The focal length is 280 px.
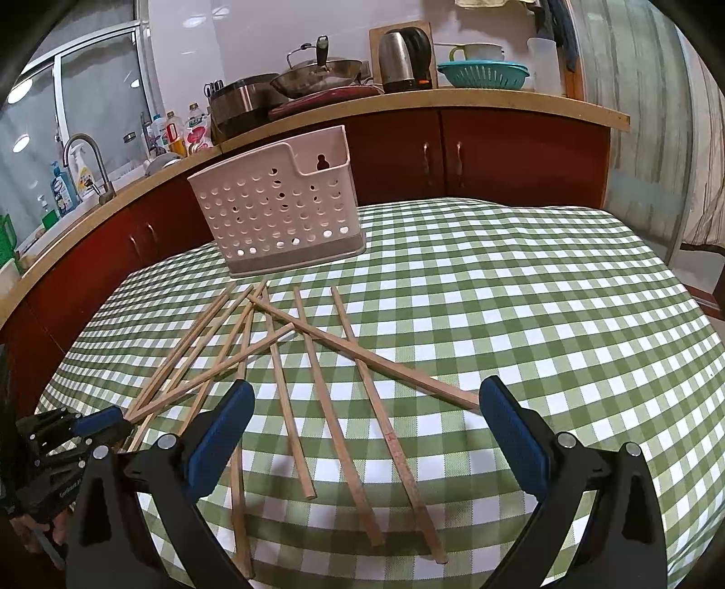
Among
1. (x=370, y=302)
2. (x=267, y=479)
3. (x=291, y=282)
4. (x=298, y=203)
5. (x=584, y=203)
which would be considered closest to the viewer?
(x=267, y=479)

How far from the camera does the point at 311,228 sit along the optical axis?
0.298 metres

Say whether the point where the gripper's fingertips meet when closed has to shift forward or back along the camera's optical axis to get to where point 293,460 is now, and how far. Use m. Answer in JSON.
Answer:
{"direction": "forward", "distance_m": 0.019}

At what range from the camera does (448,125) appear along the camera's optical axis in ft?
1.554

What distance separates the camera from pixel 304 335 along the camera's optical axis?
23.1 cm

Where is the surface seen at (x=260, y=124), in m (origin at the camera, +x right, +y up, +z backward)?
(-0.391, 0.676, -0.825)

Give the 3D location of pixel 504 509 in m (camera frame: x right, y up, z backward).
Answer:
(0.072, -0.106, -0.102)

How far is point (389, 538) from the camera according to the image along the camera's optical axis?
0.345 ft

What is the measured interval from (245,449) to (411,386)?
4.75 inches

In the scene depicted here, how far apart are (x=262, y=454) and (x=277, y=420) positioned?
27mm

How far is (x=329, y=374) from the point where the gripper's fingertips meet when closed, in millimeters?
75

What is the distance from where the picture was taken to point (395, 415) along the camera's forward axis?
0.538 feet

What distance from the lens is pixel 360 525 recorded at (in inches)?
4.47

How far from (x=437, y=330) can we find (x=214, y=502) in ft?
0.679

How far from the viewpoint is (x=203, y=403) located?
0.191 m

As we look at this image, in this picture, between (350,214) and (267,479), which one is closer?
(267,479)

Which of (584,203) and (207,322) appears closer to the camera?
(207,322)

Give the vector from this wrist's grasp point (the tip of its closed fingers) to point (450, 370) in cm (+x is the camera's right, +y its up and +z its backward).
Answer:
(5.8, -0.8, -5.2)

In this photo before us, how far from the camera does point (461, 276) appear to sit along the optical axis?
0.846ft

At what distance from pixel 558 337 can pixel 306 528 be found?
0.217 meters

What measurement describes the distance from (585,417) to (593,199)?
54.2 cm

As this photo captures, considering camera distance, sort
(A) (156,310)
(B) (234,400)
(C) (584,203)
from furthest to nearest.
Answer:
(C) (584,203)
(A) (156,310)
(B) (234,400)

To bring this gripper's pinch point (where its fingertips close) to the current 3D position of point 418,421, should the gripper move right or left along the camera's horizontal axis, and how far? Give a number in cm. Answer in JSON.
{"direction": "right", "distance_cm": 3.1}

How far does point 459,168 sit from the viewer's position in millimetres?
527

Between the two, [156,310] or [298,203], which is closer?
[298,203]

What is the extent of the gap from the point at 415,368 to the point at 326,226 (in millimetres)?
187

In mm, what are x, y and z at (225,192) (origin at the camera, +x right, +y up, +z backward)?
(-154, 125, -262)
